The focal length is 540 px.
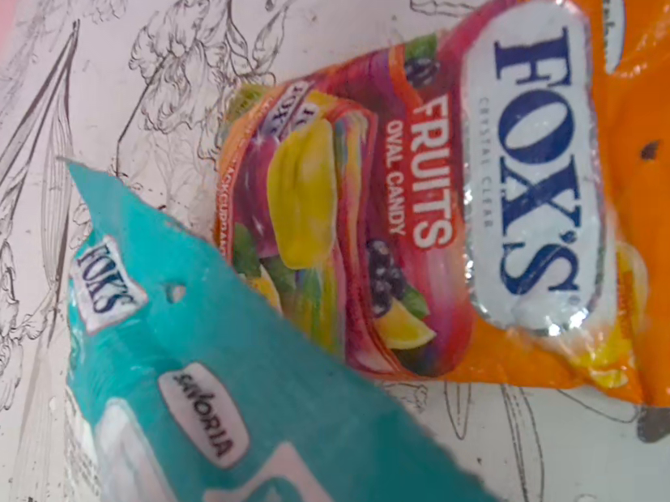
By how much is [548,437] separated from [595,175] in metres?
0.072

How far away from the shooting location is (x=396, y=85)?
0.211 meters

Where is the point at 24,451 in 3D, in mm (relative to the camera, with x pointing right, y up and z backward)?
(-184, -111, -282)

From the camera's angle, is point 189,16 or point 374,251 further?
point 189,16

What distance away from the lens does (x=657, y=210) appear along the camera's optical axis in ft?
0.584

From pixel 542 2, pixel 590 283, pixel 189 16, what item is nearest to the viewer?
pixel 590 283

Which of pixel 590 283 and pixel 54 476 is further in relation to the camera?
pixel 54 476

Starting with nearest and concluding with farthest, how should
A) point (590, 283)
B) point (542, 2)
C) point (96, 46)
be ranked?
point (590, 283), point (542, 2), point (96, 46)

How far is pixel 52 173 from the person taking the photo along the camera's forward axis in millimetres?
364

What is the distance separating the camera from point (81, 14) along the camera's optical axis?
41.4 cm

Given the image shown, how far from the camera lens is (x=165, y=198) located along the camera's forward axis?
29.9 centimetres

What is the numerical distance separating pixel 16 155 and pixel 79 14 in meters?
0.115

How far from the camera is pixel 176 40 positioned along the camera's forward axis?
343mm

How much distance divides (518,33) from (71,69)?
32.8 centimetres

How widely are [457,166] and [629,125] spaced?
1.76 inches

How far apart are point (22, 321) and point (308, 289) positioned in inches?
9.11

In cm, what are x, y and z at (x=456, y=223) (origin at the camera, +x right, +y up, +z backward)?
(3.3, 0.6, -18.2)

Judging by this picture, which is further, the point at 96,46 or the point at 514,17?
the point at 96,46

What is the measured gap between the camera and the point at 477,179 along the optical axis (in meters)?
0.183

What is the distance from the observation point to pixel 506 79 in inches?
7.43

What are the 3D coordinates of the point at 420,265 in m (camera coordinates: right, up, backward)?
(0.024, -0.005, -0.184)

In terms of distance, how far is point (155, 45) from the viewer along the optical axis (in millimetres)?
353

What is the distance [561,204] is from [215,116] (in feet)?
0.616
